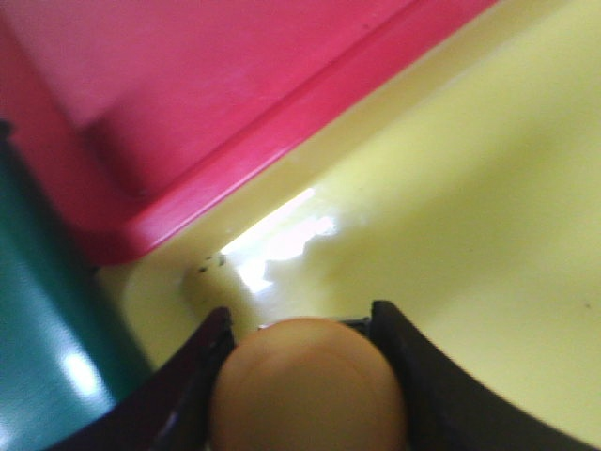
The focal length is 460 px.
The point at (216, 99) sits 18.7 centimeters from the camera.
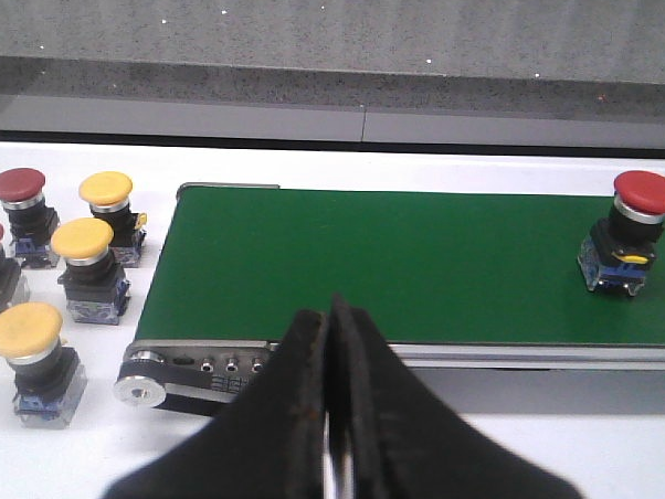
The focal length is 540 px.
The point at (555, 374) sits 39.6 centimeters from the camera.
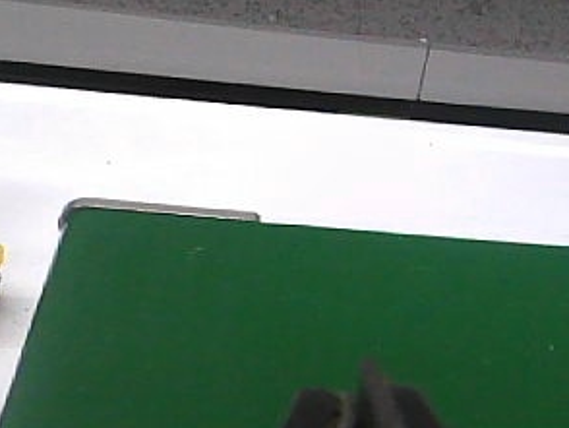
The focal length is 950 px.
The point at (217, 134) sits 54.5 centimeters from the camera.
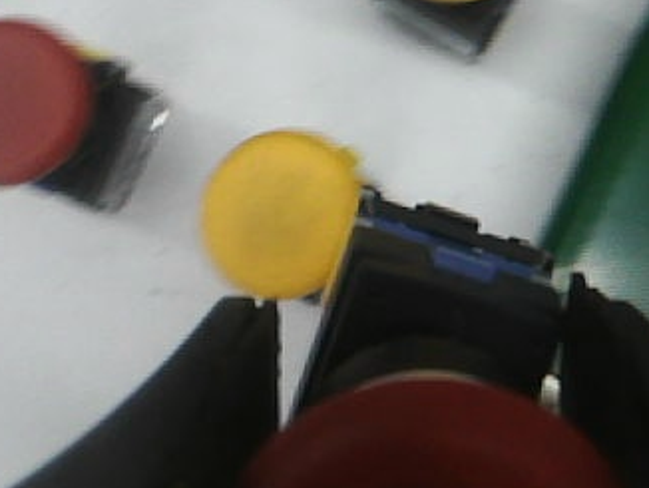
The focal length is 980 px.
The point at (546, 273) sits 11.9 centimeters from the camera.
